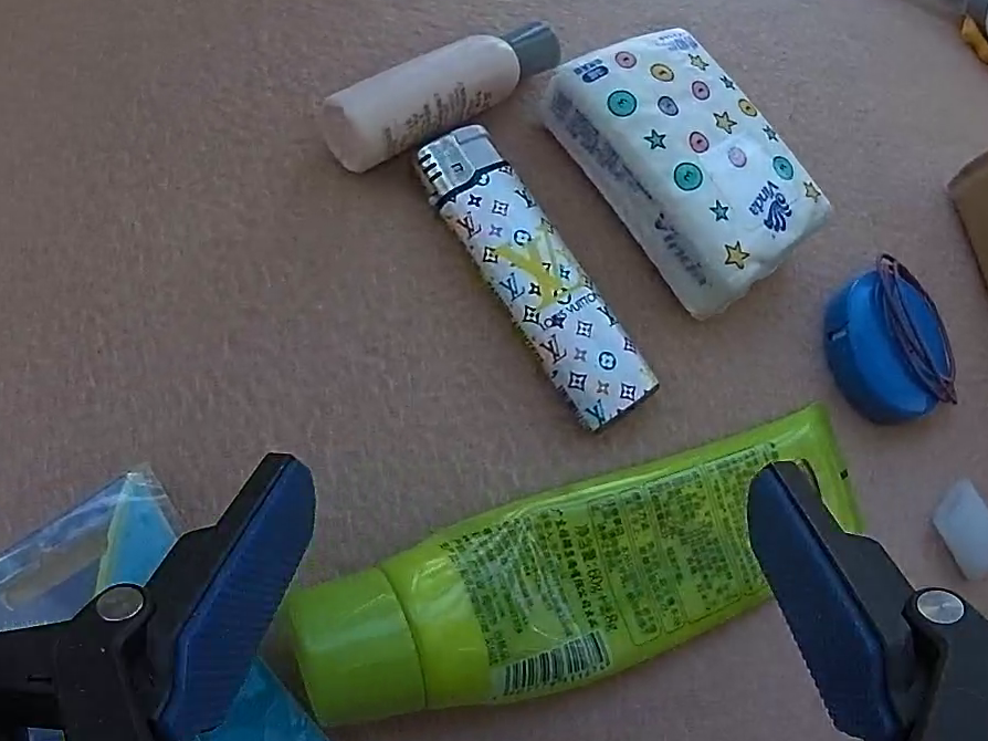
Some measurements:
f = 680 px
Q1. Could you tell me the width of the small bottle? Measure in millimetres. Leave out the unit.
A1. 21

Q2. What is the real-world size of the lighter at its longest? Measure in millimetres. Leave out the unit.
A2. 81

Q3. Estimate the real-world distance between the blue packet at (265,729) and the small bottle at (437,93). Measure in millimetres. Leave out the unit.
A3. 149

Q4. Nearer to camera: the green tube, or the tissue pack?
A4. green tube

